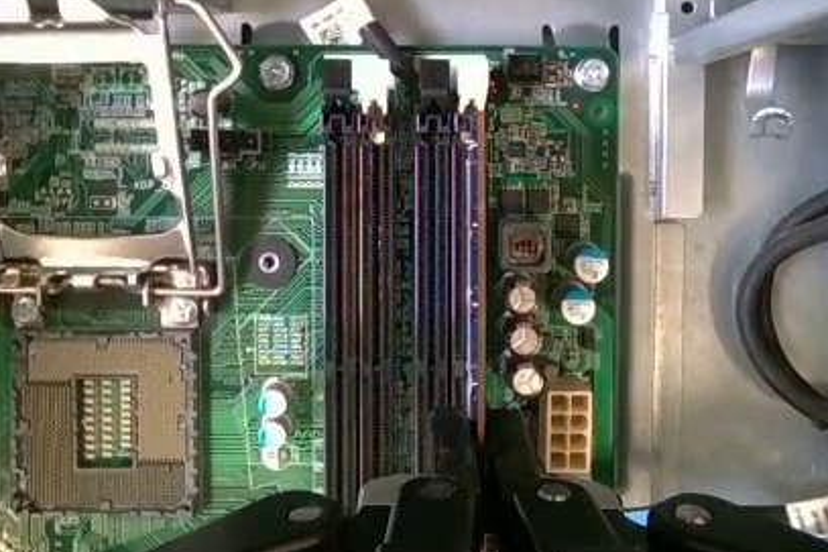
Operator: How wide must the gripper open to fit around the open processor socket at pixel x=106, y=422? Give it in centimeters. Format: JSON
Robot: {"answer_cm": 4.1}
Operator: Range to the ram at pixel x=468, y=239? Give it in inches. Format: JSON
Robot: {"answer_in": 6.8}
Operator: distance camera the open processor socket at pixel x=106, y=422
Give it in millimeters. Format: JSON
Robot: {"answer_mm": 186}
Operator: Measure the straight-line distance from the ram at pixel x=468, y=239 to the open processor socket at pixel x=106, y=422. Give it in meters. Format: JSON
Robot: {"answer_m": 0.095}
